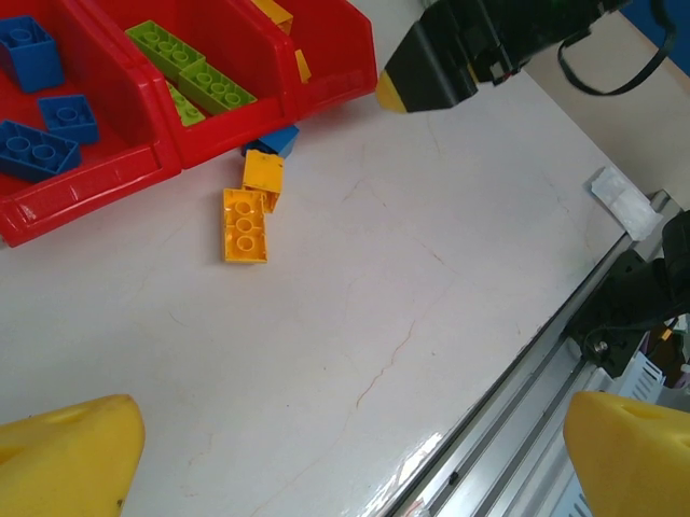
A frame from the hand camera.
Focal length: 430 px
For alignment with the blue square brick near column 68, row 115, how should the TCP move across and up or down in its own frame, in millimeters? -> Left 213 millimeters, then up 32 millimeters
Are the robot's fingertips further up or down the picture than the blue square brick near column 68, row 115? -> Down
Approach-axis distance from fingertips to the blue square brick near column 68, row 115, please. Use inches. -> Approx. 10.3 inches
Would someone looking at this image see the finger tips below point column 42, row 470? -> No
